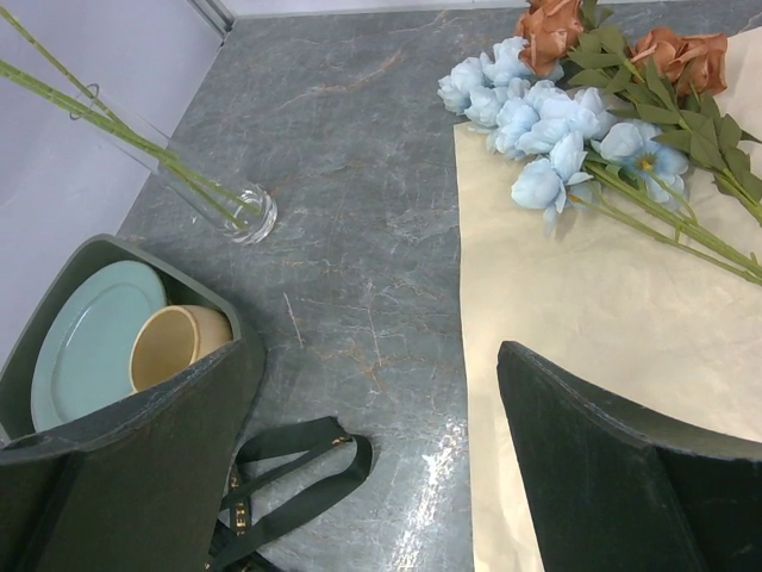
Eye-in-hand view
For someone standing opposite the camera and facing it, is the vase to their left or right of the light blue bloom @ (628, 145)?
A. right B. left
=> A. right
A vertical partition drawn in the image halfway between the light blue bloom and the vase splits the picture in two. Which part holds the vase: right or left?
A. left B. right
=> A. left
Would the light blue bloom need a longer hook than the vase to pull it in to the camera?
A. yes B. no
=> B. no
Which direction, right or left, would a camera pan that heads toward the orange-tan paper @ (655, 324)?
A. left B. right
=> B. right
In a left-to-right mirrored copy of this picture, which half holds the part of the orange-tan paper @ (655, 324): right or left?
A. left B. right
=> A. left
In a nearest-first ordering of the light blue bloom and the vase by distance from the camera, would placing the vase second be wrong or correct?
A. correct B. wrong
=> A. correct
